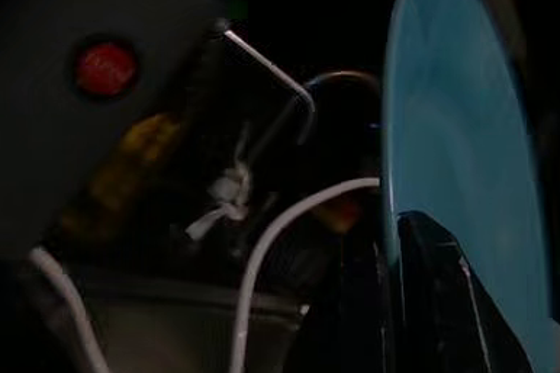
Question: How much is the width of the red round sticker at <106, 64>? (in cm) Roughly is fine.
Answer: 4

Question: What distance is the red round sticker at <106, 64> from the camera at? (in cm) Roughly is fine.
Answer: 36

